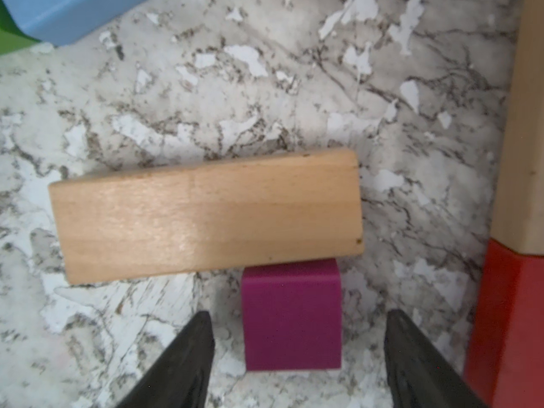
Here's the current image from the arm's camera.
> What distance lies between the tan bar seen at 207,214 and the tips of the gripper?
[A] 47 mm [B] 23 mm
[A]
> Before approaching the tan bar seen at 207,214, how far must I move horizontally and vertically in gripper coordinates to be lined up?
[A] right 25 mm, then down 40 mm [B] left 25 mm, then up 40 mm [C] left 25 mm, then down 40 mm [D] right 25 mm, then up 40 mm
[B]
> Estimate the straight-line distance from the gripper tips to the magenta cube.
8 mm.
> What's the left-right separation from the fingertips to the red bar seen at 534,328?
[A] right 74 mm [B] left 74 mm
[A]
